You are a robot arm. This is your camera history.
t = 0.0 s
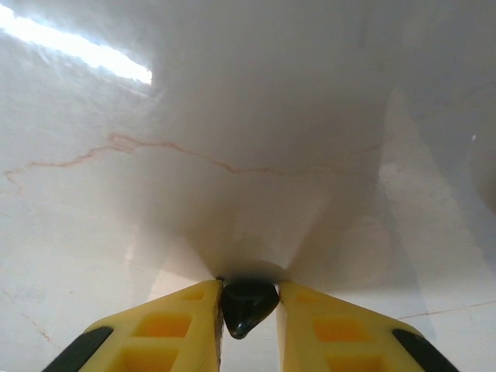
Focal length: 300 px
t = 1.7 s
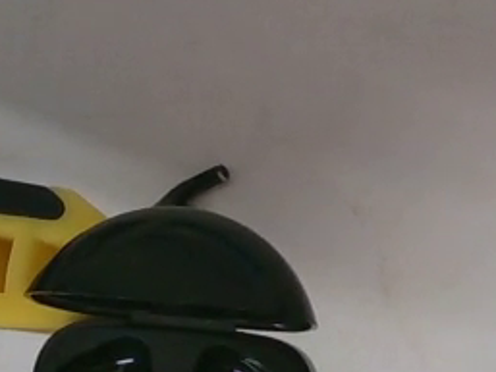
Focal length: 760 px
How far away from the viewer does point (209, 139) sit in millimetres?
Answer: 262
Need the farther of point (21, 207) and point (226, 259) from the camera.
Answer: point (21, 207)
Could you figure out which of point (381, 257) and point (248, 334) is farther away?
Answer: point (381, 257)
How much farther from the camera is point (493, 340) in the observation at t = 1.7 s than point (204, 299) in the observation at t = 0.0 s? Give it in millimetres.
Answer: 137
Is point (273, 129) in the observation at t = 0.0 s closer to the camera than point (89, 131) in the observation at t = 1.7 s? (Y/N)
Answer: Y
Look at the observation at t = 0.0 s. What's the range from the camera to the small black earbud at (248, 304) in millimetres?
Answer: 81
